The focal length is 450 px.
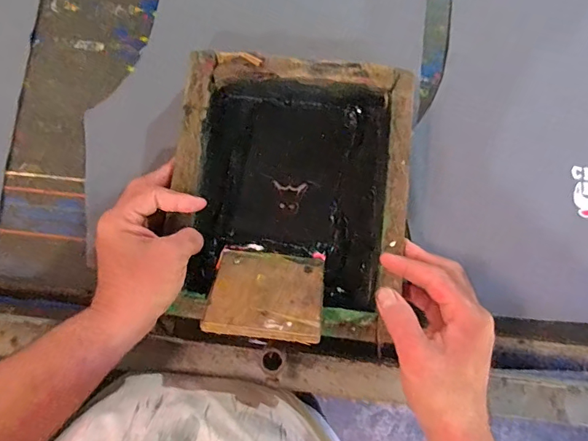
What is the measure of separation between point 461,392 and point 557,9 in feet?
1.492

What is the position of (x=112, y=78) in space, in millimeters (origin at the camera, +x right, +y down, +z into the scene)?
(-204, -159, 498)

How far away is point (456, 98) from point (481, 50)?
0.218ft

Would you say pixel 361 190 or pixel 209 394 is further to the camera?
pixel 361 190

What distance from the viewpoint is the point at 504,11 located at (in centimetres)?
53.4

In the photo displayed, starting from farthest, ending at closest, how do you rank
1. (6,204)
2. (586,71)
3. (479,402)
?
(586,71), (6,204), (479,402)

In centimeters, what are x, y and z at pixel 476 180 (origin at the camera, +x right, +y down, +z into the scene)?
(19.4, -4.2, 49.3)

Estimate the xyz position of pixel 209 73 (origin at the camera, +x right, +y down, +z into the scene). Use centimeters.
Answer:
(-8.6, -14.9, 45.3)

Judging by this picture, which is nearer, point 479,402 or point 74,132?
point 479,402

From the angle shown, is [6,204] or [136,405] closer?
[136,405]

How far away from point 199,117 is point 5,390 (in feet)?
0.942

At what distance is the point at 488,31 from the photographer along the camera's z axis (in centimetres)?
52.7

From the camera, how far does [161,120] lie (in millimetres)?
489

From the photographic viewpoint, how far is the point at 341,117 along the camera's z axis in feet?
1.602

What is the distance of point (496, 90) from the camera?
20.34 inches

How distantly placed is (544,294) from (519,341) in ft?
0.189

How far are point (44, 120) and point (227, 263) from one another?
263 mm

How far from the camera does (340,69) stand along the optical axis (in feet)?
1.491

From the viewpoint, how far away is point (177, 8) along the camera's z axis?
0.507 m

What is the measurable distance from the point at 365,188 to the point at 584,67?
285mm

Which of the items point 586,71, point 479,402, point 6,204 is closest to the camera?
point 479,402

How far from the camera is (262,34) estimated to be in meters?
0.514

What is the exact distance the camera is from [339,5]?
517 millimetres
